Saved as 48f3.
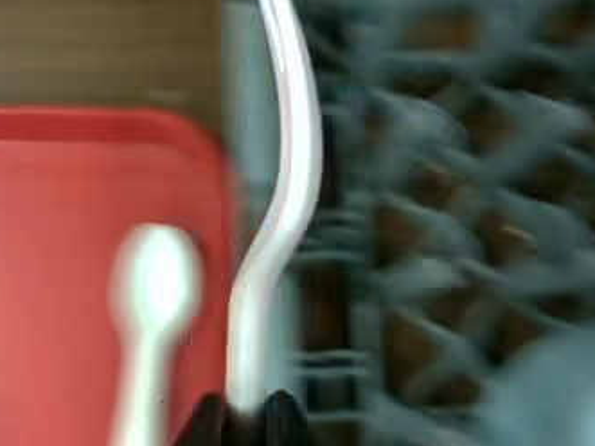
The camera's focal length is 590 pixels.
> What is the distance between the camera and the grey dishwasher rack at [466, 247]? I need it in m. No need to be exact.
0.28 metres
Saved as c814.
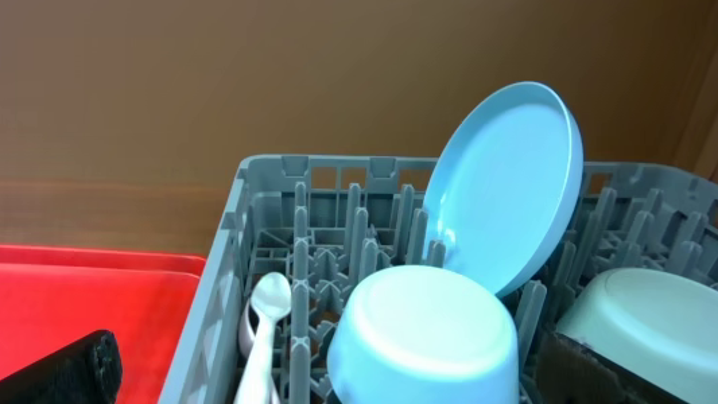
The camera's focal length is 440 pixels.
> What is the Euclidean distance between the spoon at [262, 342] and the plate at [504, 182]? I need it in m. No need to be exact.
0.23 metres
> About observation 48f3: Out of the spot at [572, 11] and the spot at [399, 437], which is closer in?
the spot at [399, 437]
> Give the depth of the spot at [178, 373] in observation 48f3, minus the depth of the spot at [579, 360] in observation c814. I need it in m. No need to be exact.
0.18 metres
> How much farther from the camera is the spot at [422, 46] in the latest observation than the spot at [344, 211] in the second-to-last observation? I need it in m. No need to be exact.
0.29 metres
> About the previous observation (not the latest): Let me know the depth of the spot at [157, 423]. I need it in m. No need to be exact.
0.26 metres
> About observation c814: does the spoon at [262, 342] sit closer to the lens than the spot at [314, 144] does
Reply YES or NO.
YES
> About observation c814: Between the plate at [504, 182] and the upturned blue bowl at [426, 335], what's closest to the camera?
the upturned blue bowl
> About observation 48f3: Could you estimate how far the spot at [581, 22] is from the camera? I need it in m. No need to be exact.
0.30 metres
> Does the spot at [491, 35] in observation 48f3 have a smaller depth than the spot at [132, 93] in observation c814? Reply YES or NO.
YES
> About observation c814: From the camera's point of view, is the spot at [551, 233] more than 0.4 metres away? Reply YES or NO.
NO
